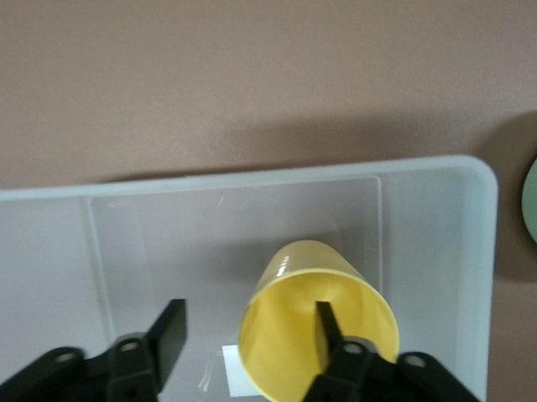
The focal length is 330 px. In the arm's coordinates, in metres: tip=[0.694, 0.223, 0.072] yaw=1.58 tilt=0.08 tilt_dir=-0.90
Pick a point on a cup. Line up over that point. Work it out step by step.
Cup: pixel (273, 343)
Spot straight below the gripper: (250, 327)
Offset right in the image ≈ 0.009 m
Offset up in the image ≈ -0.024 m
Image right, in the arm's axes = (cos(yaw), sin(yaw)) = (cos(1.58), sin(1.58)) = (-0.009, 1.000)
Image up, in the arm's axes = (-sin(yaw), cos(yaw)) = (-1.000, -0.009)
Move = offset right × image right + offset up × image up = 0.009 × (-0.009, 1.000) + (-0.024) × (-1.000, -0.009) = (0.024, 0.009) m
New position = tip + move = (0.694, 0.223) + (0.024, 0.009) = (0.718, 0.232) m
Length of the move = √(0.024² + 0.009²) = 0.026 m
Lined up before the move (within 0.02 m)? 0.026 ≥ 0.02, so no
